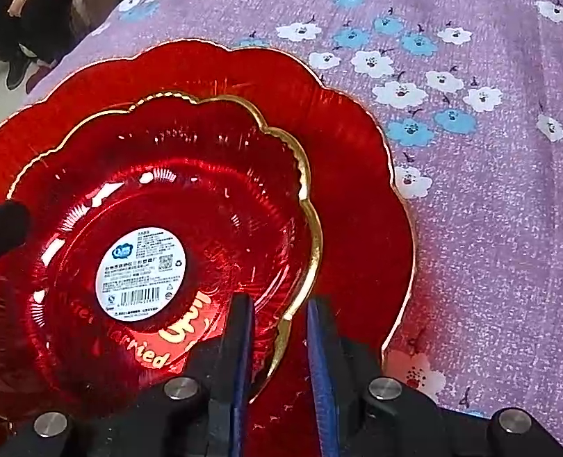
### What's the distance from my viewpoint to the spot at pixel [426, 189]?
Along the camera's viewing axis, the spot at pixel [426, 189] is 18.1 cm out.

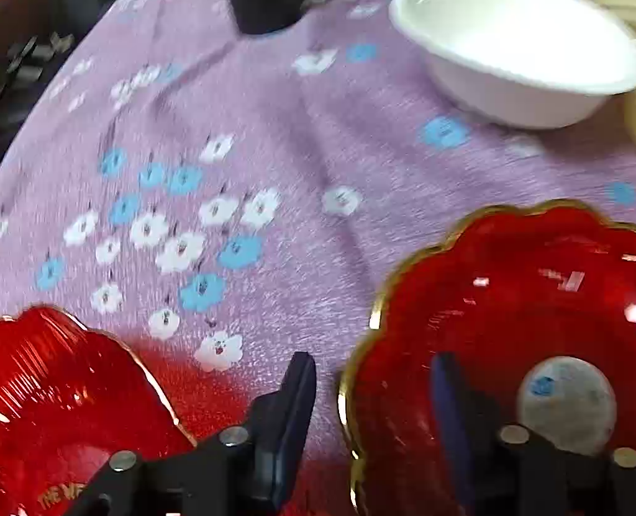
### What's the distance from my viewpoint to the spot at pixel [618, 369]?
Along the camera's viewing axis, the spot at pixel [618, 369] is 11.7 cm out.

